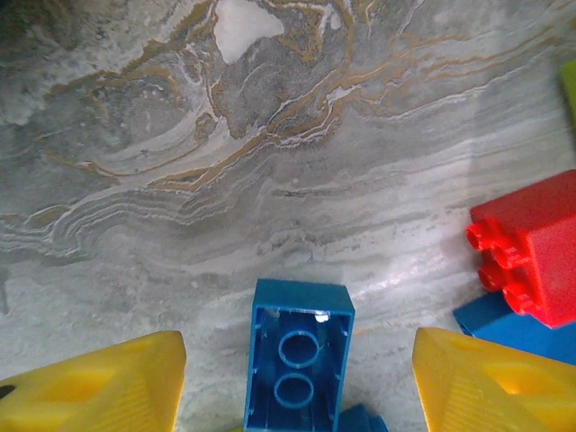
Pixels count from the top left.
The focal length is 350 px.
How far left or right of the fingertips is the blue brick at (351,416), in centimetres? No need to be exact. right 2 centimetres
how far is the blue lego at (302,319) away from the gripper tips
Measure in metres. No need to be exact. 0.02 metres
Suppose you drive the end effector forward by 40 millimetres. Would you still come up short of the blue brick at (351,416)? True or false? false
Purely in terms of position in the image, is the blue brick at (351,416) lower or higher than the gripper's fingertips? lower
